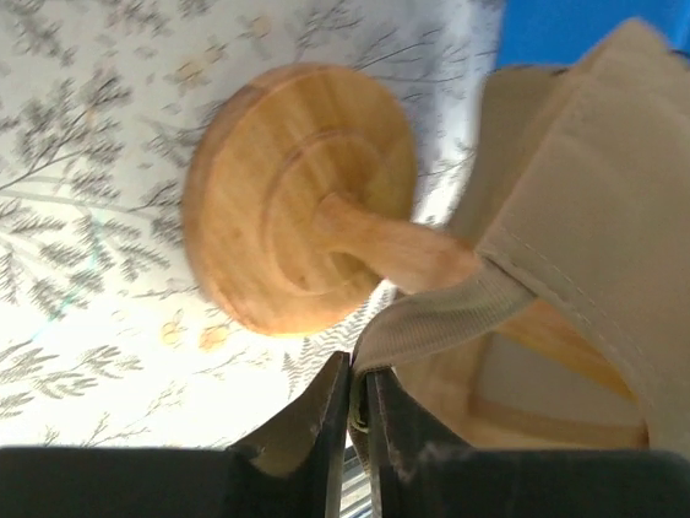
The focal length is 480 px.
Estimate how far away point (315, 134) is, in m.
0.230
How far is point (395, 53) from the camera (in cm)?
28.3
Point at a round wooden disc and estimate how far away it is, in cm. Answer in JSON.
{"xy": [310, 131], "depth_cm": 22.7}
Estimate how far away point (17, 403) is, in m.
0.208
